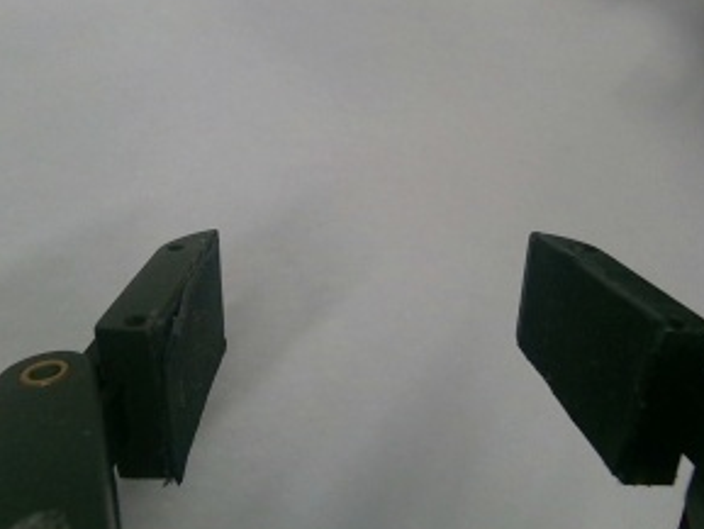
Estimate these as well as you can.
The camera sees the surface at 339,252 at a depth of 160mm.
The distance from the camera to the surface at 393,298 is 163mm.
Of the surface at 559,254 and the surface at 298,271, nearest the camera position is the surface at 559,254.
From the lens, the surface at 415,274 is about 170mm away.
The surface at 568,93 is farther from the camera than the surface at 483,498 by 99mm.
